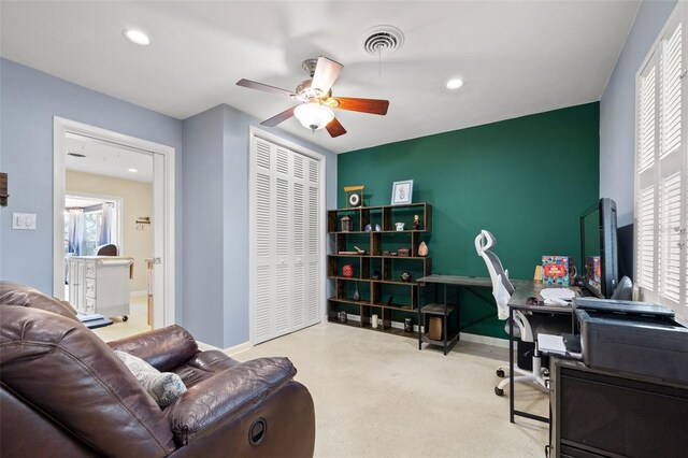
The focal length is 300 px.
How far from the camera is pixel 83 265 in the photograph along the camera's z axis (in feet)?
15.2

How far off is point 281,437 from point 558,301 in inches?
73.9

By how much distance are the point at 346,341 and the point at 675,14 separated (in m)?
3.52

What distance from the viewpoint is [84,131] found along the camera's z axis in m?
2.72

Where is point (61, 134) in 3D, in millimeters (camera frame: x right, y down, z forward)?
(-2420, -807, 2568)

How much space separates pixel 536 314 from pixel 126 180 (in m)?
7.75

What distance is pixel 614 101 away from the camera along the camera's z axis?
2363mm

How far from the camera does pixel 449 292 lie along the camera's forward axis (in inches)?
147

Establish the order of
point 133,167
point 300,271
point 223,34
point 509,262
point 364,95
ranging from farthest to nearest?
point 133,167, point 300,271, point 509,262, point 364,95, point 223,34

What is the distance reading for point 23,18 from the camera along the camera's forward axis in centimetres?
189

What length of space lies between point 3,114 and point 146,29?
1.38 meters

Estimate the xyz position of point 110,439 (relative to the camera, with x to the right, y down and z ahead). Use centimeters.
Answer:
(-61, 54, 78)

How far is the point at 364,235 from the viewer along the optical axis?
4.46 metres

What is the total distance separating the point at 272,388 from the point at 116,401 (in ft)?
1.78

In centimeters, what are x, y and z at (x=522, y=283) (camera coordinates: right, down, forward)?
(179, 54, 300)

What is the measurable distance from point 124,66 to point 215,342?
8.59 ft

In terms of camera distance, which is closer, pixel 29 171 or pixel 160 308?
pixel 29 171

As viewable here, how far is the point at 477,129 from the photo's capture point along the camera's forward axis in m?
3.59

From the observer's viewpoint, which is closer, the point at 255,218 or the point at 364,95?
the point at 364,95

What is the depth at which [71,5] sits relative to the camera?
179cm

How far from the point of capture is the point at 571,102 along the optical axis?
2984mm

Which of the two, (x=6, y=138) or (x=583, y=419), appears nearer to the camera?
(x=583, y=419)

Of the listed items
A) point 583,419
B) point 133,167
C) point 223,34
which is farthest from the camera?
point 133,167
